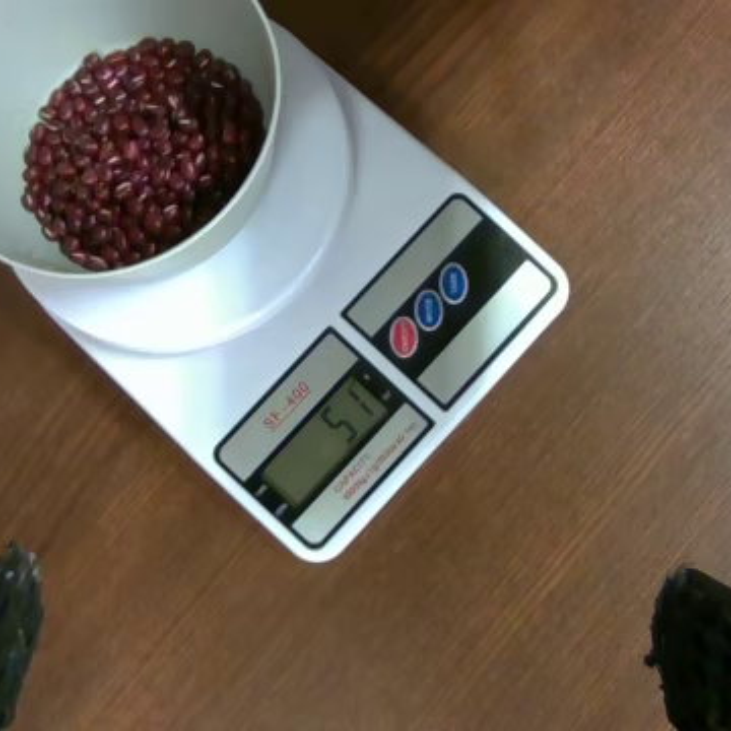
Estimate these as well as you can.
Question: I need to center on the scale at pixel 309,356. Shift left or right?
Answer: left

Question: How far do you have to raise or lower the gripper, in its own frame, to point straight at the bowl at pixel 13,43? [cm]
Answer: 7.3 centimeters up

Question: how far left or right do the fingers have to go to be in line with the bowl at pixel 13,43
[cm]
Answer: 11.6 centimeters to the left

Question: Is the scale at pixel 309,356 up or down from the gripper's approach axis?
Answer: down

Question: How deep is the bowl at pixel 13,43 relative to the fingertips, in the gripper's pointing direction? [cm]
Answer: 17.5 centimeters

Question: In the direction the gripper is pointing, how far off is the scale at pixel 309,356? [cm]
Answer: 16.0 centimeters

